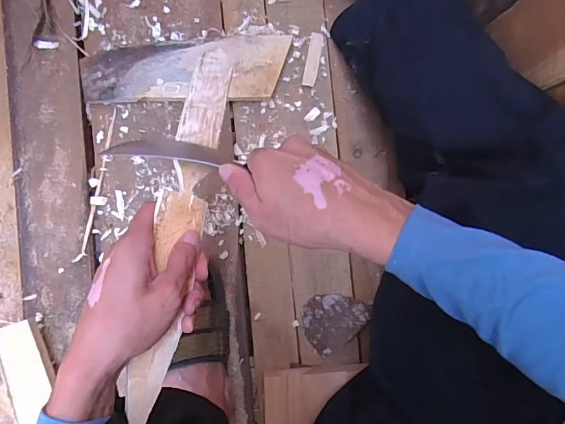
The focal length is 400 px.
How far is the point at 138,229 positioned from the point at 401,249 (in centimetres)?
20.2

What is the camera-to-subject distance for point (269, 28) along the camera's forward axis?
0.59 metres

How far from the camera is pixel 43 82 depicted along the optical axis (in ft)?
1.80

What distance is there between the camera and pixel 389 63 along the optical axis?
1.672 ft

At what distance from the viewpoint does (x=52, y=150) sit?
545 mm

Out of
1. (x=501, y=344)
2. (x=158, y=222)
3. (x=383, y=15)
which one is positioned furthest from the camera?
(x=383, y=15)

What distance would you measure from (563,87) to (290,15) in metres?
0.37

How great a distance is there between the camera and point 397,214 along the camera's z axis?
28.6 cm

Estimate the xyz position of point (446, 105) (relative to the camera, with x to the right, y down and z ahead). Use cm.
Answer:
(18.8, -12.2, 46.2)

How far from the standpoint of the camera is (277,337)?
1.858 ft

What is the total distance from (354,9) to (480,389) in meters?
0.50

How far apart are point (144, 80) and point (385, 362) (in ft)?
1.53

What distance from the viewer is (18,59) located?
543mm

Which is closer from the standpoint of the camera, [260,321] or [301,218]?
[301,218]

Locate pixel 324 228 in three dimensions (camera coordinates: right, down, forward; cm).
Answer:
(3.0, 1.2, 29.2)

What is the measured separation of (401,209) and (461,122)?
8.51 inches

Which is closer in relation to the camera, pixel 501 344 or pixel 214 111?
pixel 501 344

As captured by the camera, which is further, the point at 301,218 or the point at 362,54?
the point at 362,54

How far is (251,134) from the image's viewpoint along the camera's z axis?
58.1 cm

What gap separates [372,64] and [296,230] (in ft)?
1.08

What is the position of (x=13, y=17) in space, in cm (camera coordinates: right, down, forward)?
(-36.4, -26.3, 54.7)

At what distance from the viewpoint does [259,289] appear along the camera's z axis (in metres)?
0.57

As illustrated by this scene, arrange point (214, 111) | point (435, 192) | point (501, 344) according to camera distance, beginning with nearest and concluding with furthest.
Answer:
point (501, 344) < point (214, 111) < point (435, 192)
